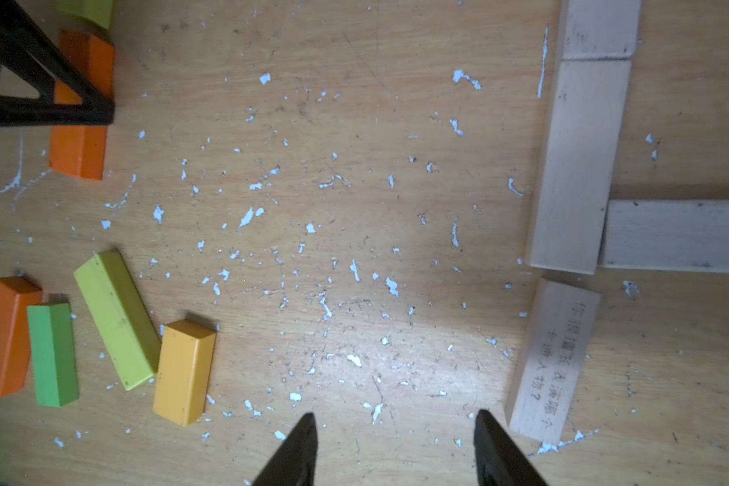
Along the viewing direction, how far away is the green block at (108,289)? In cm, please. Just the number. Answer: 20.4
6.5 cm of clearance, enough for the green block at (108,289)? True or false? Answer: true
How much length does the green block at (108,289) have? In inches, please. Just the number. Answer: 3.5
